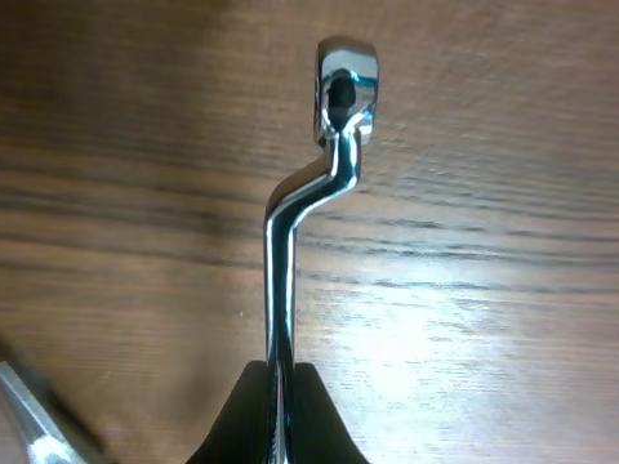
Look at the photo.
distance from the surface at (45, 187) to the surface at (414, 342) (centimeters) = 12.2
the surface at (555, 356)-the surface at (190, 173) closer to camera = surface at (190, 173)
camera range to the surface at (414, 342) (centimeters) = 14.2
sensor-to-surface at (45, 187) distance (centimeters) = 10.7
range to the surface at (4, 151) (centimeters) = 10.2
